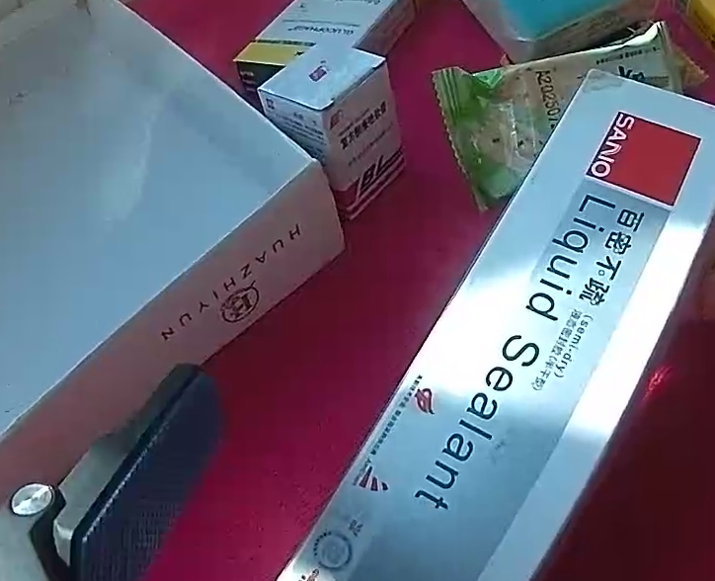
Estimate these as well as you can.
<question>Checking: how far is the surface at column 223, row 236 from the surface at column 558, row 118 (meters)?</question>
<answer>0.12 meters</answer>
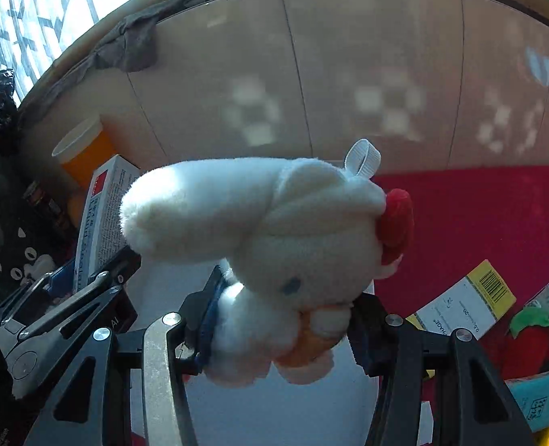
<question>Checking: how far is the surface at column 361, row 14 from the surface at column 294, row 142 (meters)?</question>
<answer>0.17 meters</answer>
